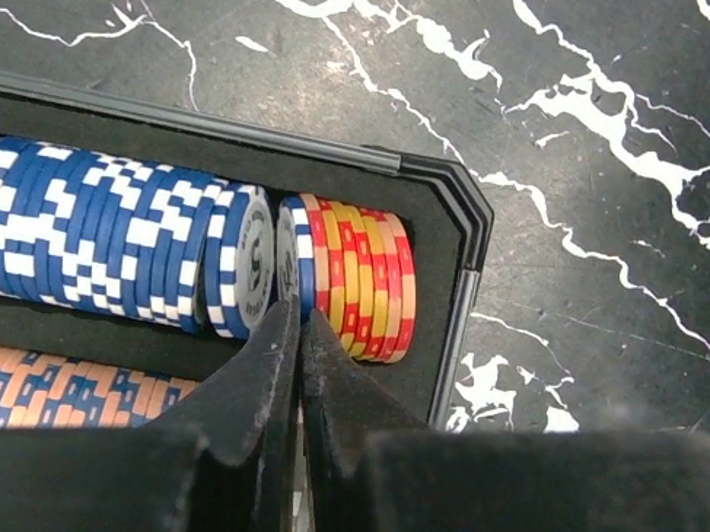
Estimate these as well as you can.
1. At what distance from the camera does the spot at pixel column 544, row 343 appear? No need to be exact. Tell me briefly.
Its depth is about 23 centimeters.
2. Of the spot at pixel column 40, row 384 and the spot at pixel column 268, row 373, which sits deeper in the scene? Tell me briefly.
The farther one is the spot at pixel column 40, row 384.
3. Tell me which of the spot at pixel column 556, row 376 and the spot at pixel column 435, row 235 sits nearer to the lens. Tell me briefly.
the spot at pixel column 435, row 235
